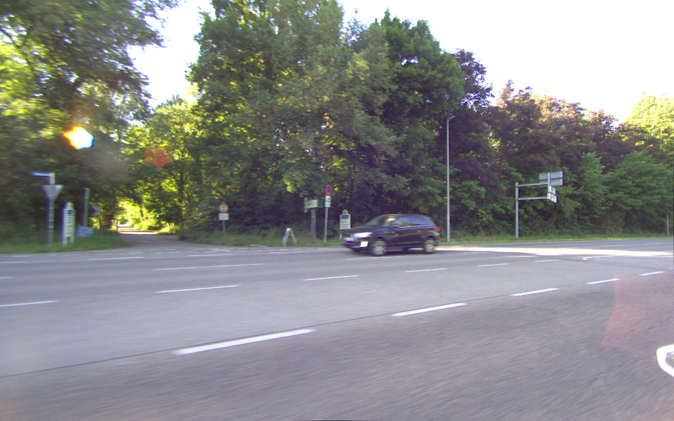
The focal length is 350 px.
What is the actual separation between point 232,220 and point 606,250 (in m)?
22.3

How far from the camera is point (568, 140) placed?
35916mm

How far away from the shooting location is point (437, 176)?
27.0 metres

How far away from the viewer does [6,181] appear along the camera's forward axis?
53.8 feet

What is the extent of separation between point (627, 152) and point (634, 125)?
7520 millimetres

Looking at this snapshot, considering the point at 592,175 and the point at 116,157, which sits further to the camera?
the point at 592,175

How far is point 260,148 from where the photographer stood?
22.1m

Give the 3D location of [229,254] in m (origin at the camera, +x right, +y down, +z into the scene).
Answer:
(-4.02, 1.45, 12.66)

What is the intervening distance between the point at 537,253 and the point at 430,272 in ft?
25.1

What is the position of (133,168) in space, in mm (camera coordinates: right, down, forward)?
(-12558, -2622, 21028)

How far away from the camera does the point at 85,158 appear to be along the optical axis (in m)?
18.8

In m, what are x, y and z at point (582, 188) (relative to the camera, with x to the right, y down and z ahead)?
(24.25, -2.39, 34.57)

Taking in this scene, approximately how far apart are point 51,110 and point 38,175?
3230 mm

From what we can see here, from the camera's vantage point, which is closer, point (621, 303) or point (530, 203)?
point (621, 303)

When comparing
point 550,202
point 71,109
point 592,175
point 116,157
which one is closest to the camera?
point 71,109

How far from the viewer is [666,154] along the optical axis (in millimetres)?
44632

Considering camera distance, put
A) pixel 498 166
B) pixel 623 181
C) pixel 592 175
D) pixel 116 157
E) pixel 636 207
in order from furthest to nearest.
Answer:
pixel 636 207 → pixel 623 181 → pixel 592 175 → pixel 498 166 → pixel 116 157

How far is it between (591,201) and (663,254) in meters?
23.3

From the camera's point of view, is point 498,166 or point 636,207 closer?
point 498,166

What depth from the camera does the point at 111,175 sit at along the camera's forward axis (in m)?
20.2

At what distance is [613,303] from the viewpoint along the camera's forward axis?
19.7 ft

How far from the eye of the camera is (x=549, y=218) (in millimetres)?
32751

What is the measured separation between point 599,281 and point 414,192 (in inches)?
687
